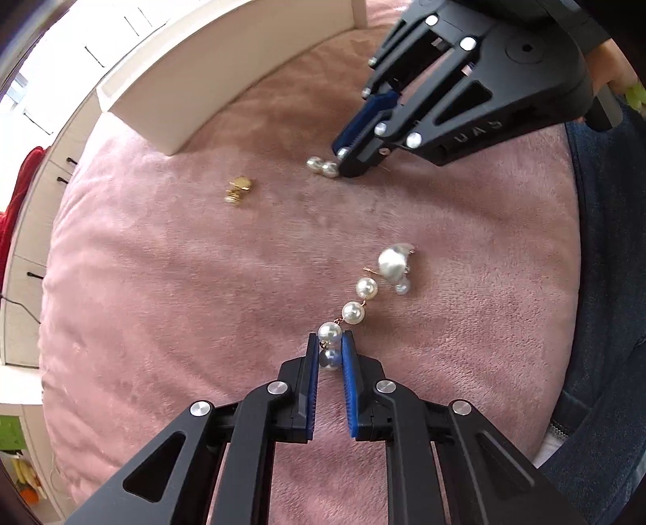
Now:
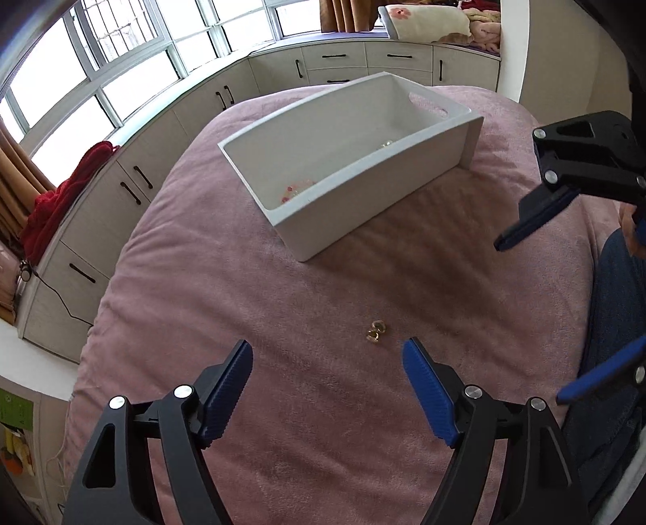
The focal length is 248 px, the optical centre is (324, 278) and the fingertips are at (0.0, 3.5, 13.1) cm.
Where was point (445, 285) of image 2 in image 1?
[329, 120]
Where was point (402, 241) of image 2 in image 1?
[277, 96]
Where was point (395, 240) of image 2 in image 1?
[269, 98]
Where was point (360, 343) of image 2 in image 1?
[221, 210]
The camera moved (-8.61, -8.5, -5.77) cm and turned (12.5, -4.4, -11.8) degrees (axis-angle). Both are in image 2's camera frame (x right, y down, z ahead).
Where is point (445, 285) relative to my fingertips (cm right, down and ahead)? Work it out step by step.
Same point in image 1: (329, 120)
Lens distortion: too large to triangulate
Depth by eye ≈ 23.7 cm
Right of the camera ≈ 12.5 cm
Down from the camera ≈ 0.7 cm
From the fingertips = (right, down, depth) - fingertips = (12.5, 0.7, 23.7) - (0.0, 3.5, 13.1) = (12.5, -2.8, 10.6) cm
Between the fingers? no
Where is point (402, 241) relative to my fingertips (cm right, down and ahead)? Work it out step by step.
Same point in image 1: (277, 96)
Lens distortion: too large to triangulate
Depth by eye ≈ 26.8 cm
Right of the camera ≈ 8.7 cm
Down from the camera ≈ -4.2 cm
From the fingertips = (right, down, depth) - fingertips = (8.7, -4.2, 26.8) - (0.0, 3.5, 13.1) = (8.7, -7.7, 13.7) cm
Between the fingers? no
